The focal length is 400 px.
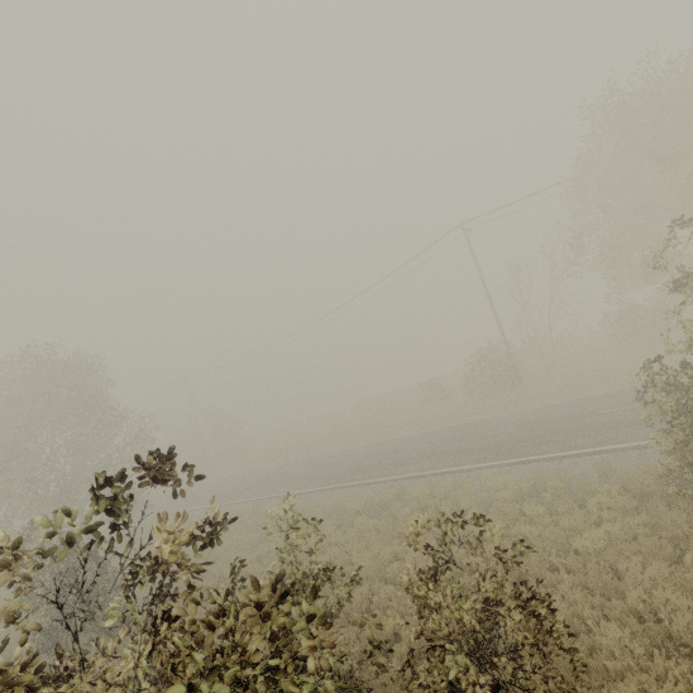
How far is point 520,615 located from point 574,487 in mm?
9817

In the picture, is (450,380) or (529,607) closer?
(529,607)

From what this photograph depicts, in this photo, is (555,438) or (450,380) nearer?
(555,438)

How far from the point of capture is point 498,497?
40.5 feet

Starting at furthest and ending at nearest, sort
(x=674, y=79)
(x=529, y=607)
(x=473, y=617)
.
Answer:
(x=674, y=79), (x=529, y=607), (x=473, y=617)

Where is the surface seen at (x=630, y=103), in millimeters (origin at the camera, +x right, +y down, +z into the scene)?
(14476, -12290, 21153)

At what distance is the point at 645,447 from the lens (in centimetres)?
1268

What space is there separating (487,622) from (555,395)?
21.3m

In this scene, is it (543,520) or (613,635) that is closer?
(613,635)

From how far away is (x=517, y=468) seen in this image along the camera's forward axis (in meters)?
14.9

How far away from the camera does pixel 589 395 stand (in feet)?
65.6

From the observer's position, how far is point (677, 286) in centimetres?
957

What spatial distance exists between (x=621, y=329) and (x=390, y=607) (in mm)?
24880

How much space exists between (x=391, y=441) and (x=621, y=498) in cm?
1727

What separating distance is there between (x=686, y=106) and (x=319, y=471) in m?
26.4

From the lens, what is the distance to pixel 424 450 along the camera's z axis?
21105 millimetres

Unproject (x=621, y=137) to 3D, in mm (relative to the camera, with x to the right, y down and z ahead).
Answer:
(14386, -10824, 21610)

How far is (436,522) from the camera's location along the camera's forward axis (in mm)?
4596

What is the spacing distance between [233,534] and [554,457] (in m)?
15.1

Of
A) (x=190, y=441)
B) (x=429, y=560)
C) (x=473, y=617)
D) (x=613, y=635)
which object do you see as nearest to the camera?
(x=473, y=617)

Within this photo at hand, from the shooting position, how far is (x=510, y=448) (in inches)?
659
